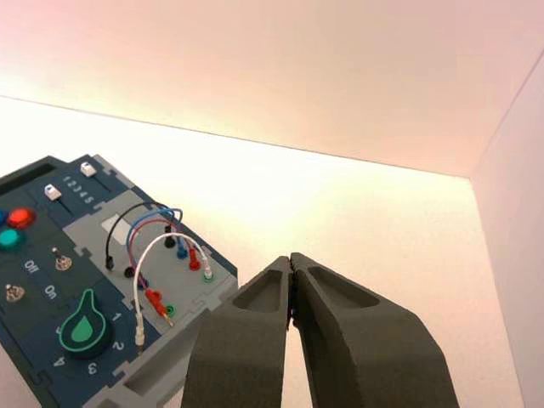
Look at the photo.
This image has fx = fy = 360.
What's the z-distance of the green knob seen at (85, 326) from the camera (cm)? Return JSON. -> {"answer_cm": 33.7}
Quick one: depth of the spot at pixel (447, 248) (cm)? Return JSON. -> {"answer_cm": 56.3}
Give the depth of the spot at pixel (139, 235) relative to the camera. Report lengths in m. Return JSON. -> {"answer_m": 0.440}
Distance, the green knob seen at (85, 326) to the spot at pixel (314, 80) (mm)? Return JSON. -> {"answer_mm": 492}
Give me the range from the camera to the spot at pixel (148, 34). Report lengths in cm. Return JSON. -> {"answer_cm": 61.5}
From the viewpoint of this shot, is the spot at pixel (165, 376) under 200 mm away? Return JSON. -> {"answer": false}
